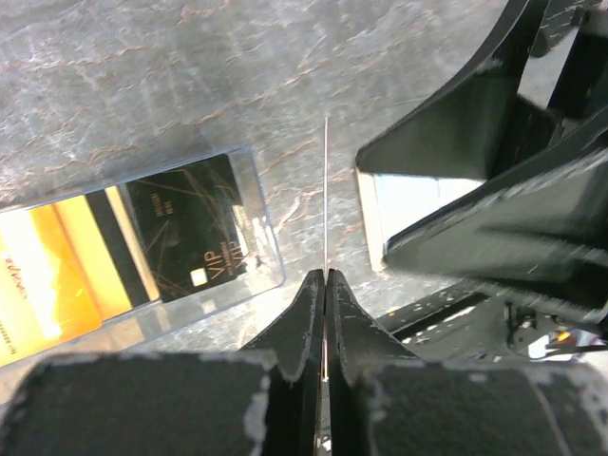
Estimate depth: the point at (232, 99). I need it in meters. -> Approximately 0.303m
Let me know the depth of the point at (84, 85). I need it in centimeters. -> Approximately 26.3cm
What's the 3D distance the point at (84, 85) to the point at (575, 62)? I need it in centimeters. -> Approximately 27.3cm
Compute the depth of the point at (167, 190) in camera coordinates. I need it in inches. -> Approximately 10.7in
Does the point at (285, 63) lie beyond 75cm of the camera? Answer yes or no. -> No
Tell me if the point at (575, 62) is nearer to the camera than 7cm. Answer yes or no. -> No
